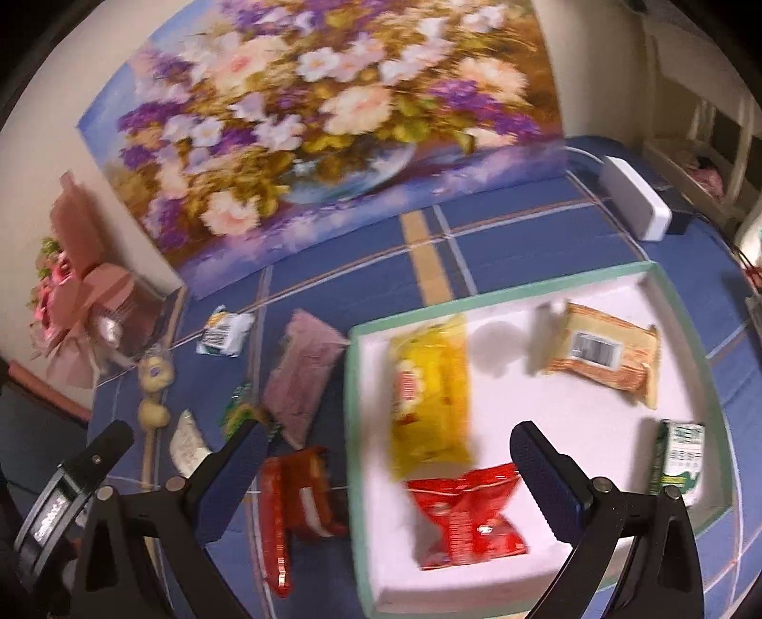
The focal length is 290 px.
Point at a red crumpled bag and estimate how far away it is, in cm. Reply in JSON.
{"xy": [465, 514], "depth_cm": 13.2}
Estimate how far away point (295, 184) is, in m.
0.303
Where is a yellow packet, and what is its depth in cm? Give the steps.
Pixel: (429, 395)
Edge pixels: (395, 398), (470, 395)
Size in the image = sqrt((470 - 395)**2 + (398 - 395)**2) = 75 px
Physical size ~ 5.1 cm
Distance from the camera = focal length * physical size / size in the image = 290 * 5.1 / 75 = 19.7 cm
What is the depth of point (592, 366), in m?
0.163
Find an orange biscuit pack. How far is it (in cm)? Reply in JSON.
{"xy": [605, 353], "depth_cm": 15.8}
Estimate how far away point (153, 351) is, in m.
0.323
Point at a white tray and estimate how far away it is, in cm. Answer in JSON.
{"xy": [615, 457], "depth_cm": 15.0}
